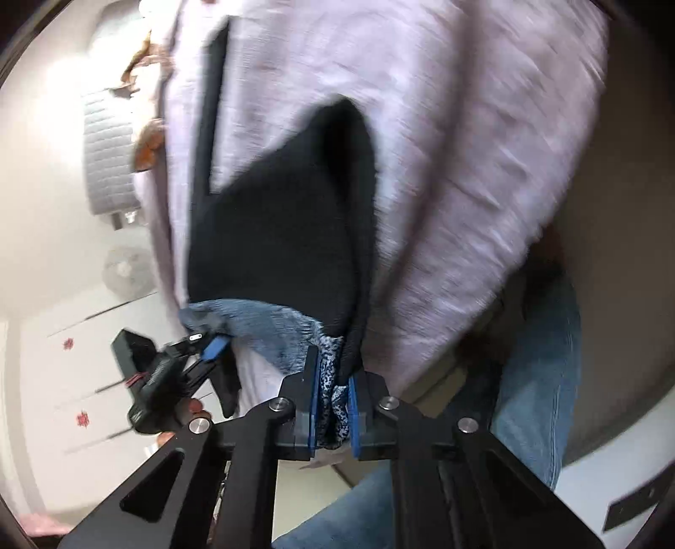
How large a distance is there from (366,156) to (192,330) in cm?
24.8

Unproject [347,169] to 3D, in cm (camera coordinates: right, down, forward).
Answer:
(0.7, -5.0, 10.2)

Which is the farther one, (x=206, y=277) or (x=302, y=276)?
(x=206, y=277)

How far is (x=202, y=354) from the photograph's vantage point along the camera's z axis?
26.1 centimetres

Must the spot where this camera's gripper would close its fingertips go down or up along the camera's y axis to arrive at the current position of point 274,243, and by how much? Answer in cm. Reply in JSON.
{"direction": "up", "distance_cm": 5.9}

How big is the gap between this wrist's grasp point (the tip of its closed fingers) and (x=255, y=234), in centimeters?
7.8

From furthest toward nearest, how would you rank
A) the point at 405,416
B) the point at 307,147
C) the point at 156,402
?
the point at 156,402
the point at 307,147
the point at 405,416

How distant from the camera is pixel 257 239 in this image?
5.35 inches

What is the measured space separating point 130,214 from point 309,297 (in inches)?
74.63

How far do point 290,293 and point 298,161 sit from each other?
0.065 metres

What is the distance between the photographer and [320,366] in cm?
10.7

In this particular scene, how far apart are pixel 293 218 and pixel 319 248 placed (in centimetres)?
1.9

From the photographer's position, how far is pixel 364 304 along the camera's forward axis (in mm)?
106

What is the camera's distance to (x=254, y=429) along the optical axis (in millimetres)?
66

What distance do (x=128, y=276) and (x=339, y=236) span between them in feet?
7.638

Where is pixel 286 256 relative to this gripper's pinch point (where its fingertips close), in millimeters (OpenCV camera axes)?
(-24, -51, -2)

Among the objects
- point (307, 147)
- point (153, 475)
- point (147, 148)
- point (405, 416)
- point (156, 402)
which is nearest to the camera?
point (153, 475)

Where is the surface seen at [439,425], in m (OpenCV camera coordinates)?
(0.033, 0.042, 0.066)

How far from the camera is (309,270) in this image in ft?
0.394

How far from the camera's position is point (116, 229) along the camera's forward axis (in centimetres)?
151.6

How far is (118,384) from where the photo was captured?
130.9cm

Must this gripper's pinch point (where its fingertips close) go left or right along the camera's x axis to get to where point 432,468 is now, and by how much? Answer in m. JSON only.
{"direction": "right", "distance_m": 0.024}

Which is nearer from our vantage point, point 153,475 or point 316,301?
point 153,475

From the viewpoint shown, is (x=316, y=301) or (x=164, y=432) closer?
(x=316, y=301)

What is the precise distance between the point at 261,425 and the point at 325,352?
0.151 ft

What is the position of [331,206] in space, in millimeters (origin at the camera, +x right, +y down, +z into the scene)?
(0, -33, 104)

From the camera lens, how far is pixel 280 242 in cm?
12.6
